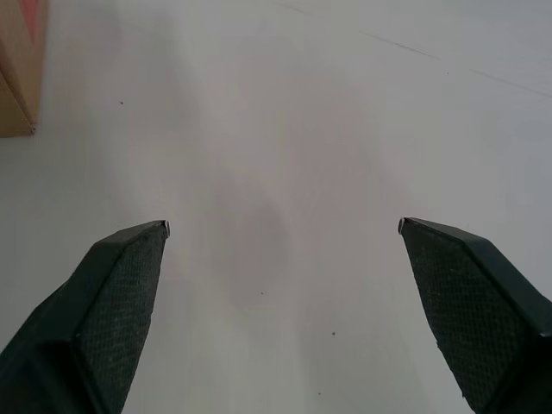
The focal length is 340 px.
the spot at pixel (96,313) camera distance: 6.0 centimetres
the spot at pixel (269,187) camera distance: 17.8 centimetres
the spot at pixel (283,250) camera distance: 15.7 centimetres
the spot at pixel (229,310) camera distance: 13.8 centimetres
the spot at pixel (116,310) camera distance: 6.8 centimetres
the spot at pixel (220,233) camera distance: 15.8 centimetres
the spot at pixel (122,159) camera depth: 17.3 centimetres
